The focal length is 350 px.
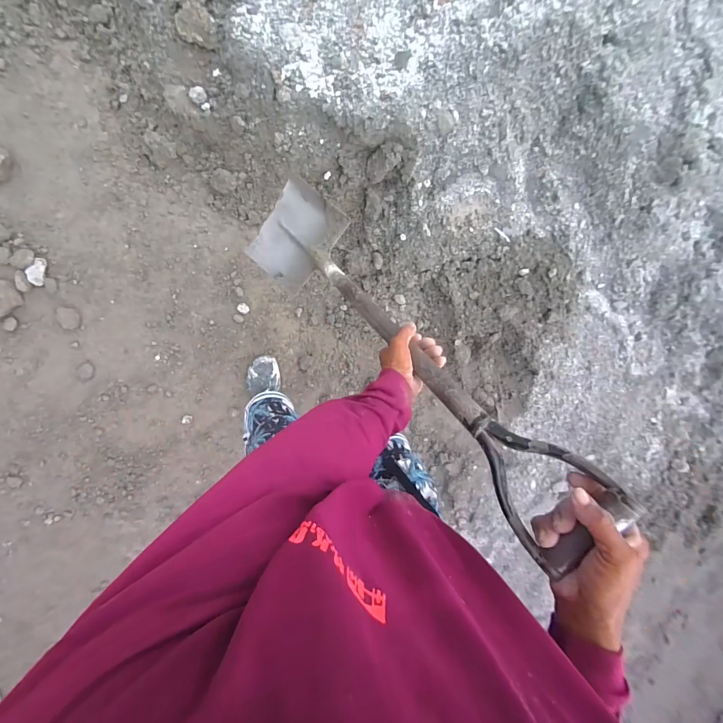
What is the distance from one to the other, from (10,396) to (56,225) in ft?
1.943

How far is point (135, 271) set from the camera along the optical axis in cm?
117.8

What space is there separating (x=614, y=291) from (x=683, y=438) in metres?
0.834

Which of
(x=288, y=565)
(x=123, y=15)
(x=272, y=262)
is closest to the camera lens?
(x=288, y=565)

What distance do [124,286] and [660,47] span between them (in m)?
2.032

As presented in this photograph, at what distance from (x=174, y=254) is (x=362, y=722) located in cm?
133.3

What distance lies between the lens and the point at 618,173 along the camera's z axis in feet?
4.048

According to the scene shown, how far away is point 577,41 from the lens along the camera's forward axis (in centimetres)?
110.5

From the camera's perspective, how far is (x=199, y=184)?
117.6cm

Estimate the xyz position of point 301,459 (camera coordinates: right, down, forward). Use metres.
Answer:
(-0.066, 0.108, 0.384)

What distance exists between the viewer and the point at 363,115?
974 millimetres

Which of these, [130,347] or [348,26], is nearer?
[348,26]

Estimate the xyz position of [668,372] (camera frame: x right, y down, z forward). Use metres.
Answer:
(1.366, 0.051, 1.551)

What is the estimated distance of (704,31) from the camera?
52.11 inches

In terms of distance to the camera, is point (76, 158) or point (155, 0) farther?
point (76, 158)

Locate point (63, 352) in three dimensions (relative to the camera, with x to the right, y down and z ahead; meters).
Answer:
(-0.998, -0.029, 1.165)

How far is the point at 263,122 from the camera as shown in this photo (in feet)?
3.339

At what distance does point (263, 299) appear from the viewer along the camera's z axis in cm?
126.7

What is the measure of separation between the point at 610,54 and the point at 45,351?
82.06 inches

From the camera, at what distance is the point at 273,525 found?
27.8 centimetres

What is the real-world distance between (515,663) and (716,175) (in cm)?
184.5

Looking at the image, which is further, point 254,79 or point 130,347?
point 130,347

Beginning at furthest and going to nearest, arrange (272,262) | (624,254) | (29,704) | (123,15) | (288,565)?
(624,254) > (123,15) > (272,262) > (288,565) > (29,704)
